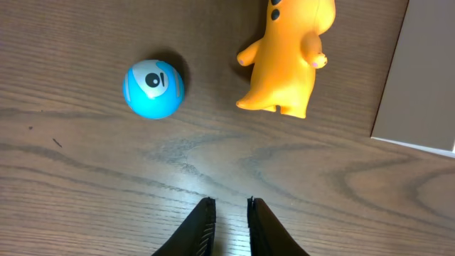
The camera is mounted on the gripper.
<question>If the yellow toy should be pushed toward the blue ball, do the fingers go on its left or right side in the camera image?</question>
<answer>right</answer>
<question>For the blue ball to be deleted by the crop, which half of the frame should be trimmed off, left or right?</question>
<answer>left</answer>
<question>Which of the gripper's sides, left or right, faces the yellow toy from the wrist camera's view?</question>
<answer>right</answer>
